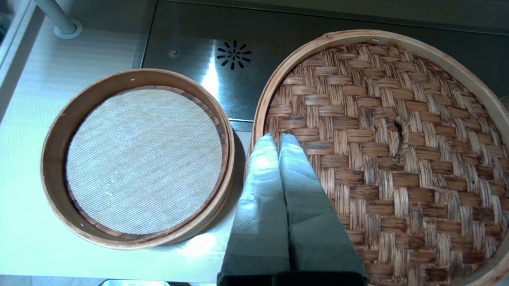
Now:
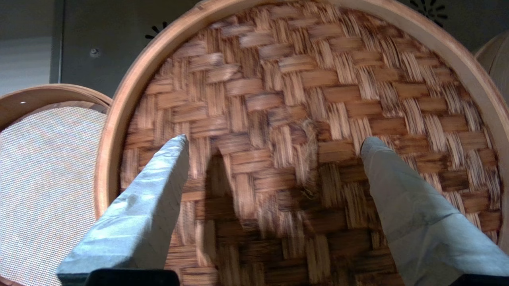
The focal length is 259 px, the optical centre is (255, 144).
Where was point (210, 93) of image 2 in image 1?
[332, 90]
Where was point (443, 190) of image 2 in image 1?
[478, 176]
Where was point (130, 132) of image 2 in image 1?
[272, 106]
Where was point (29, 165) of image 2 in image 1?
[124, 130]
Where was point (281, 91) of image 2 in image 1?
[379, 97]
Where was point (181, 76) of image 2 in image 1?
[310, 77]
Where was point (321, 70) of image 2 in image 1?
[404, 90]
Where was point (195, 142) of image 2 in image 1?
[322, 119]
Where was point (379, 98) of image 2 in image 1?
[439, 113]
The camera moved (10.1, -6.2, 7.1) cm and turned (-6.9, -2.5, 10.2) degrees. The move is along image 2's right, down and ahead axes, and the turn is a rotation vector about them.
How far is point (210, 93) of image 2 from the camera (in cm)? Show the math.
In image 1: (332, 90)
Lens distortion: small
With the camera's turn undone = (332, 90) rotated by (6.9, 2.5, -10.2) degrees = (333, 41)
Parallax in x = 333 - 210 = 123 px
Pixels from centre = 333 - 255 = 78 px
Depth = (focal length * move right - pixels from centre * move ahead) / parallax = (259 * 10.1 - 78 * 7.1) / 123 = (2615.9 - 553.8) / 123 = 2062.1 / 123 = 16.8 cm
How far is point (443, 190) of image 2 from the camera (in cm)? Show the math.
In image 1: (478, 176)
Lens distortion: small
With the camera's turn undone = (478, 176) rotated by (6.9, 2.5, -10.2) degrees = (498, 103)
Parallax in y = 103 - 190 = -87 px
Pixels from centre = 103 - 144 = -41 px
Depth = (focal length * move down - pixels from centre * move ahead) / parallax = (259 * (-6.2) - (-41) * 7.1) / (-87) = (-1605.8 - (-291.1)) / (-87) = -1314.7 / (-87) = 15.1 cm
